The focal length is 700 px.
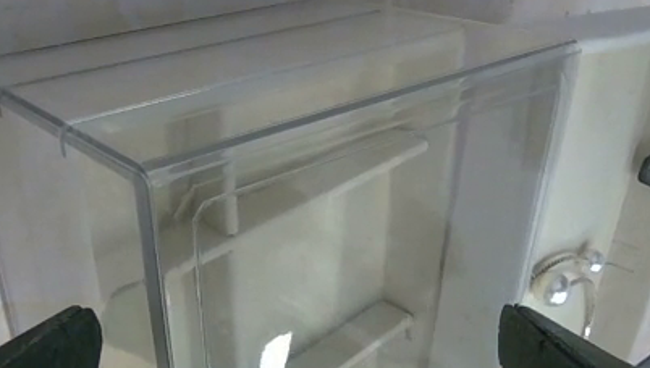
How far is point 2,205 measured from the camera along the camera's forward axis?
0.189 m

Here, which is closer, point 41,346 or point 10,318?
point 41,346

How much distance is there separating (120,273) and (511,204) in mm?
134

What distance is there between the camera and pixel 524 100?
21.1 cm

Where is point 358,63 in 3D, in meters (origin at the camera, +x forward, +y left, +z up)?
(0.196, -0.009, 0.033)

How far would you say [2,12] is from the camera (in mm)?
190

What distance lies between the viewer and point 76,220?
153 mm

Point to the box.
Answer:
(248, 168)

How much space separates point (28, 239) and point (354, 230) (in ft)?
0.389

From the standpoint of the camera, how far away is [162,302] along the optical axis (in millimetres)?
142

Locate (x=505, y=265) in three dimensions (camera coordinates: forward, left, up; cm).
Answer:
(23.8, -6.1, -2.8)

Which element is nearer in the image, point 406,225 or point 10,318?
point 10,318

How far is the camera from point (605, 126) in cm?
28.9

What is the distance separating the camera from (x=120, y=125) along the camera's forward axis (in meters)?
0.142

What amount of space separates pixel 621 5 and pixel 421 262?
0.841 ft

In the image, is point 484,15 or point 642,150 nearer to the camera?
point 642,150

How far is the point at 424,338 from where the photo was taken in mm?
273

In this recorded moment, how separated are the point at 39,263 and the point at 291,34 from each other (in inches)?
4.01
